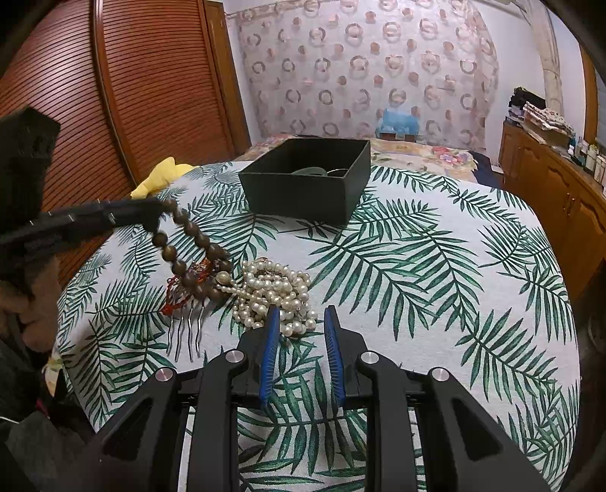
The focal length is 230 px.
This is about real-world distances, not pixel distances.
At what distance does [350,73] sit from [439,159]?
1.19 m

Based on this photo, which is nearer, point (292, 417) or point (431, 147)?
point (292, 417)

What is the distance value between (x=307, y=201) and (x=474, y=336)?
0.662 ft

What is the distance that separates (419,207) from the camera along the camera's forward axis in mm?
249

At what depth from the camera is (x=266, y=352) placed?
0.08 metres

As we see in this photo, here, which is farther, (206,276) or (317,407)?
(206,276)

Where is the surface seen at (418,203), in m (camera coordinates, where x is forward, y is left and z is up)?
(0.256, -0.142, 0.064)

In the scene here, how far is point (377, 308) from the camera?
0.17 meters

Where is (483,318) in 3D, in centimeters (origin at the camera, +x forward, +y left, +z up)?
(13.9, -14.4, -5.0)

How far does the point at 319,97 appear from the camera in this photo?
176.6 cm

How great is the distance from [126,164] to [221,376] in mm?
1104

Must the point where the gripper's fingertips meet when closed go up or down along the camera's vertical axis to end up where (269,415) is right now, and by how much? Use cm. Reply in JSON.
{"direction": "down", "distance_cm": 6.6}

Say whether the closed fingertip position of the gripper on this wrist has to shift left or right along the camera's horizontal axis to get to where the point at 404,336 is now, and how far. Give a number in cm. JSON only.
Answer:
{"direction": "right", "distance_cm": 7.1}

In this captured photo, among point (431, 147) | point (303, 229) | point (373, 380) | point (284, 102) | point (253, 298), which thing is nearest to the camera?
point (373, 380)

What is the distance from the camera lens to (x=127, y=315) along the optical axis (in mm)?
198

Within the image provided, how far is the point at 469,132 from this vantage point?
138.7cm

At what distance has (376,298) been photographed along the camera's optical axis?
17.6cm

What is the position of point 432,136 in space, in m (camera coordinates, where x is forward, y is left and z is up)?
(1.594, -1.123, 1.028)

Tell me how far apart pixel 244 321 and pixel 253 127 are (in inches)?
100.17

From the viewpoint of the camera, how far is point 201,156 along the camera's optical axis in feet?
3.77

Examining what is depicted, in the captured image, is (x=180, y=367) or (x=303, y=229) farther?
(x=303, y=229)

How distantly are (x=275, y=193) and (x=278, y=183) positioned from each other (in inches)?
0.62

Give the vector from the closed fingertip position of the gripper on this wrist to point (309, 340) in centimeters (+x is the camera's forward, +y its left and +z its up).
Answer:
(3.0, -0.4, -2.4)

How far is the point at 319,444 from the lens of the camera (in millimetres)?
105

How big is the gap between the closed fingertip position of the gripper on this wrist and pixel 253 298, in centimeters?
5.9

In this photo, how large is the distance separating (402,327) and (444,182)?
0.25m

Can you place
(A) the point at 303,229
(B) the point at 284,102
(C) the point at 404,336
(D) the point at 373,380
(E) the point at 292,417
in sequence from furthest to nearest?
(B) the point at 284,102 > (A) the point at 303,229 > (C) the point at 404,336 > (E) the point at 292,417 > (D) the point at 373,380
